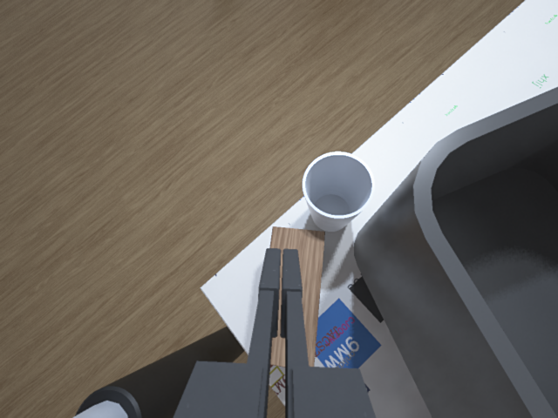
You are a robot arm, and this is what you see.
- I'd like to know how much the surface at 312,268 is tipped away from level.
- ~0 deg
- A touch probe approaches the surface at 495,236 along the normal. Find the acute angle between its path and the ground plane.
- ~90 deg
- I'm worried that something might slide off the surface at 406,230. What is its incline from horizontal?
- ~90 deg
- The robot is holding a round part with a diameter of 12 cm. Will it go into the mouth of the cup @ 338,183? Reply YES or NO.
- NO
